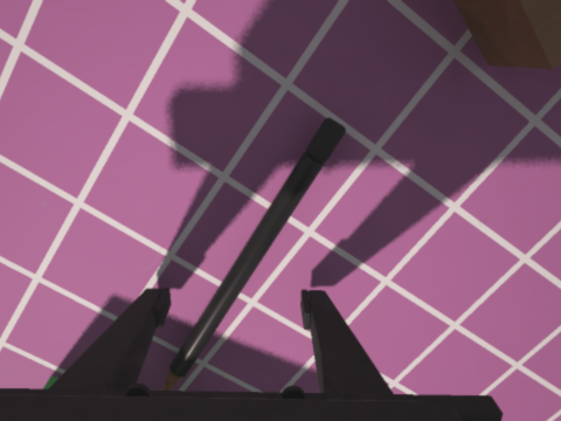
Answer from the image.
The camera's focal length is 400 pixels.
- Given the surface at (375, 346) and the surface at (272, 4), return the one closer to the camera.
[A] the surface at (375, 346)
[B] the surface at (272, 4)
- B
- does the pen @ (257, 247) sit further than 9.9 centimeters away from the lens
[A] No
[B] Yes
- B
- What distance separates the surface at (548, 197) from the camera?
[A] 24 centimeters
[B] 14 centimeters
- B
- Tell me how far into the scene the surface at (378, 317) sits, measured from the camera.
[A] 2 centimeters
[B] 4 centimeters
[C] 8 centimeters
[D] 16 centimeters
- D
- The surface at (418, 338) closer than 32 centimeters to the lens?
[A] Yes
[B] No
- A
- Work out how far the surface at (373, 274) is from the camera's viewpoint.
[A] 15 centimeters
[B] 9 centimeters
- A
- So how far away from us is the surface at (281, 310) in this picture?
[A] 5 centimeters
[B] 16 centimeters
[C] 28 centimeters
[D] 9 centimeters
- B
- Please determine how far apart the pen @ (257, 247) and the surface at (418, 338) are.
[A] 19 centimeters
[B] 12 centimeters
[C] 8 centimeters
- C
